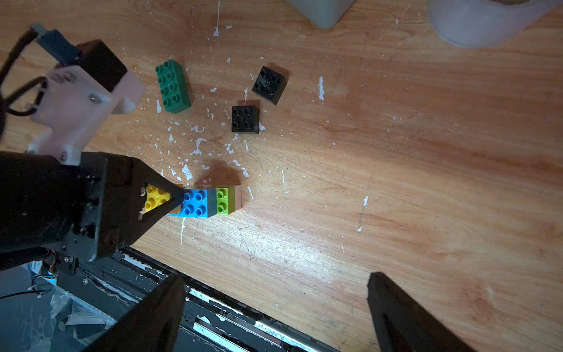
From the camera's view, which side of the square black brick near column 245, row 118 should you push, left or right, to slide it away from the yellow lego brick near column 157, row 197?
Left

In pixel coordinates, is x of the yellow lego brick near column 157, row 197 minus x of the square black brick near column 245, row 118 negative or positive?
Negative

